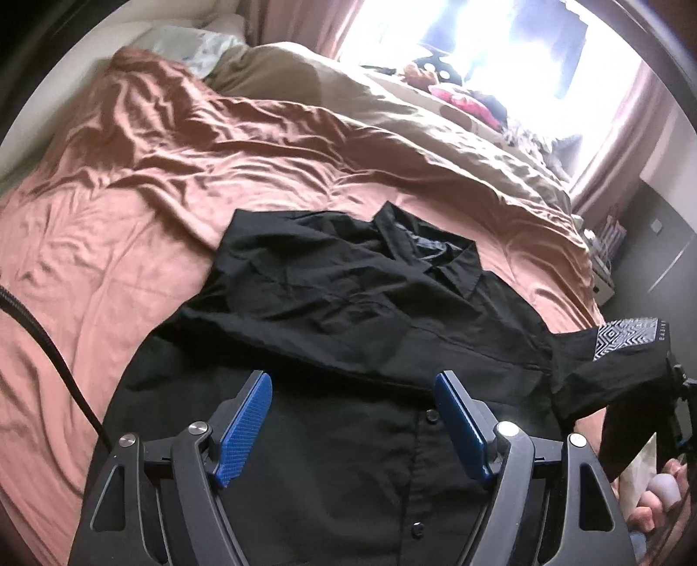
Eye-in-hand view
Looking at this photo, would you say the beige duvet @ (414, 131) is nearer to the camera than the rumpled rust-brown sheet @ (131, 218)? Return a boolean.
False
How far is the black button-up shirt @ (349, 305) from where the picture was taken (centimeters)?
26
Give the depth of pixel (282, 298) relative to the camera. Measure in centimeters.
25
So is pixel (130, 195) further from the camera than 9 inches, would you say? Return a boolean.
True
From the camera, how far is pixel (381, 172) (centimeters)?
51
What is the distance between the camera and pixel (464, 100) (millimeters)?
1060
